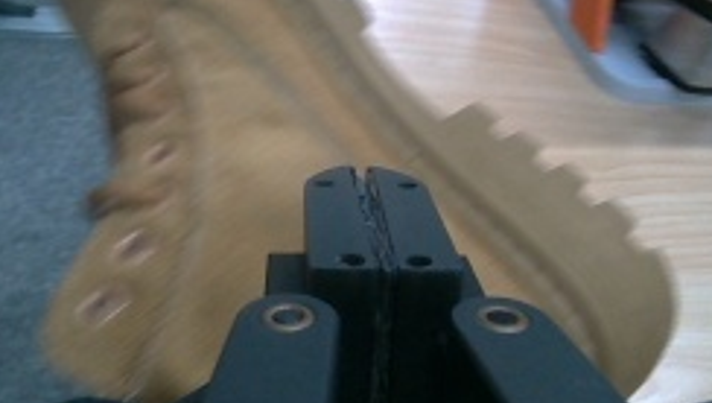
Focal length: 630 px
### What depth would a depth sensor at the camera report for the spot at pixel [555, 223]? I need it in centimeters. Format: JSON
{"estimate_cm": 18.3}

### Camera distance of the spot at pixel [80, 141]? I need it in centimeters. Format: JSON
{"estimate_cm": 107.6}

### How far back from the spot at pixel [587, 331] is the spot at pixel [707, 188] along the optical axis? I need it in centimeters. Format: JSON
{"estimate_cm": 19.3}

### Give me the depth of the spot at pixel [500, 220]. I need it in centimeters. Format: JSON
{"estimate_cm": 18.0}

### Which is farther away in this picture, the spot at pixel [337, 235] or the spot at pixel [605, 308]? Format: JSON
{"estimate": "spot at pixel [605, 308]"}

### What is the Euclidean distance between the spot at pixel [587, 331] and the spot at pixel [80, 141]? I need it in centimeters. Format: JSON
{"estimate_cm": 106.4}

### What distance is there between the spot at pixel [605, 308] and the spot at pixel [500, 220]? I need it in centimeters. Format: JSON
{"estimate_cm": 3.7}

